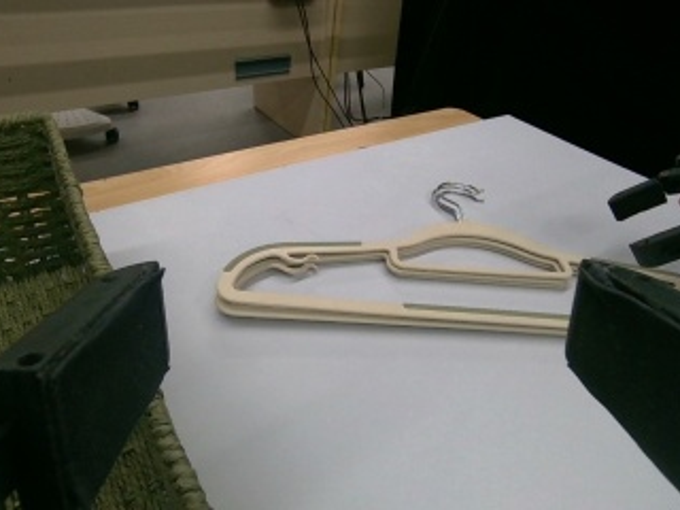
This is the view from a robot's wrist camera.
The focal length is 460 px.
Estimate the camera's range to point column 638, row 164.
Options: 179.0 cm | 103.7 cm
=> 103.7 cm
camera to point column 553, row 432 distance pls
Options: 49.1 cm | 28.5 cm
=> 28.5 cm
What is the depth value of point column 481, row 194?
Options: 87.0 cm | 51.0 cm | 148.4 cm
=> 51.0 cm
Between point column 256, row 247 and point column 113, row 302, which is nearer the lens?
Options: point column 113, row 302 | point column 256, row 247
=> point column 113, row 302
distance point column 368, row 81 and point column 113, row 302
Options: 110.4 cm | 235.8 cm
=> 235.8 cm
Along the viewing direction, how far away is point column 147, row 194?
Options: 47.9 cm | 85.6 cm
=> 47.9 cm
How far is point column 368, row 81 from where the picture was taken?
Options: 226.5 cm | 404.6 cm
=> 226.5 cm
What's the as-the-crow-flies distance from point column 553, row 432 to point column 147, row 194?
Options: 75.2 cm | 42.2 cm | 133.8 cm | 23.7 cm
=> 42.2 cm
